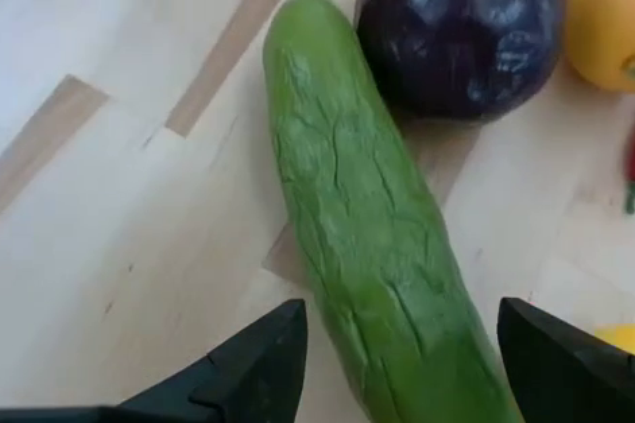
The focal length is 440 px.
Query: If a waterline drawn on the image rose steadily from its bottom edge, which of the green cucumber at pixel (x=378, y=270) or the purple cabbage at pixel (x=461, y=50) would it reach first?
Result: the green cucumber
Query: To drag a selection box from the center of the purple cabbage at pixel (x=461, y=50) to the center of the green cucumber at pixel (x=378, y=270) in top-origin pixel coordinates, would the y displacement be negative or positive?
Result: positive
